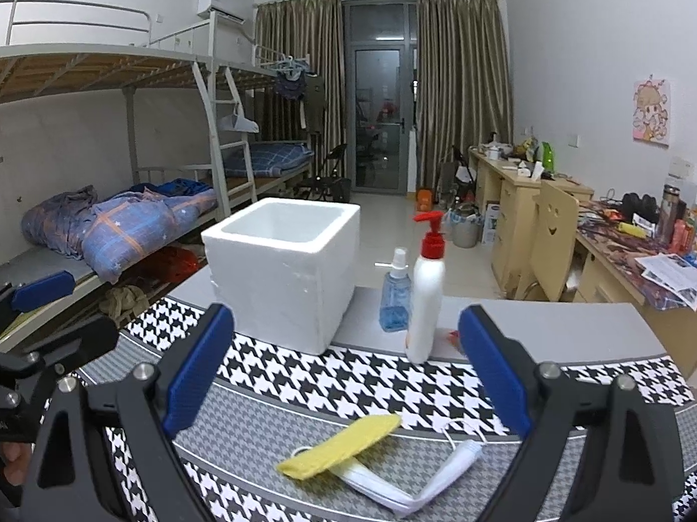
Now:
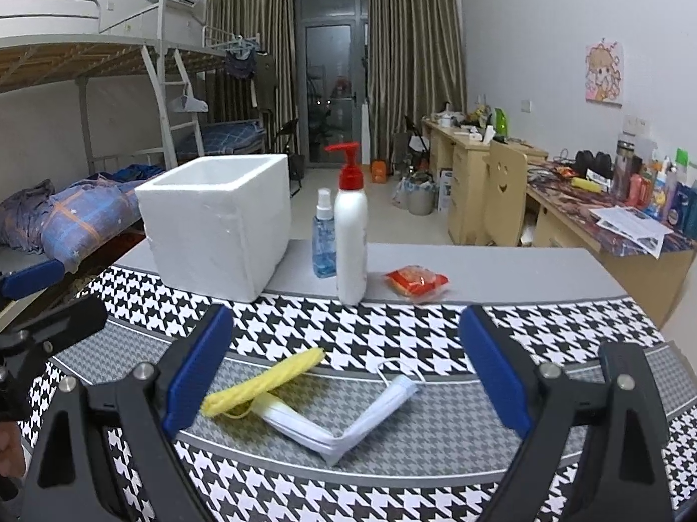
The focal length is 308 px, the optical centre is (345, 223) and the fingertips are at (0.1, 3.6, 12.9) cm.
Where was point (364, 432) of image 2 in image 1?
[436, 493]
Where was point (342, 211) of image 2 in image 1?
[423, 278]
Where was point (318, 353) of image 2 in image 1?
[396, 419]
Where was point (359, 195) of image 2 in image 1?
[440, 263]
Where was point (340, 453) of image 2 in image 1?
[412, 510]
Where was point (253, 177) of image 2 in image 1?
[331, 236]
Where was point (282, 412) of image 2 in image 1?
[361, 474]
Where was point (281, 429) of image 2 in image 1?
[358, 487]
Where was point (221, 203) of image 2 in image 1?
[300, 263]
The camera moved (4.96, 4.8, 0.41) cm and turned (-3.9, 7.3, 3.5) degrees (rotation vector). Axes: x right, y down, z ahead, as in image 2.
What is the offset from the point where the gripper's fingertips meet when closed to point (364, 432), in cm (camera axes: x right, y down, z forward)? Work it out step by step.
In image 1: (436, 493)
Lens distortion: too large to triangulate
Depth ≈ 18.1 cm
Right of the camera ≈ 1.3 cm
Down from the camera ≈ 14.8 cm
Offset = (right, down, depth) − fingertips = (1.3, 14.8, 18.1) − (0.1, 3.6, 12.9) = (1.2, 11.2, 5.2) cm
Would the fingertips close on that exact spot? no
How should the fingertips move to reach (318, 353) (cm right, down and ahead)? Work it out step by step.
In image 1: (396, 419)
Lens distortion: too large to triangulate
Depth ≈ 24.6 cm
Right of the camera ≈ -2.3 cm
Down from the camera ≈ 11.1 cm
Offset = (right, down, depth) − fingertips = (-2.3, 11.1, 24.6) − (0.1, 3.6, 12.9) = (-2.4, 7.5, 11.7) cm
Would the fingertips close on that exact spot? no
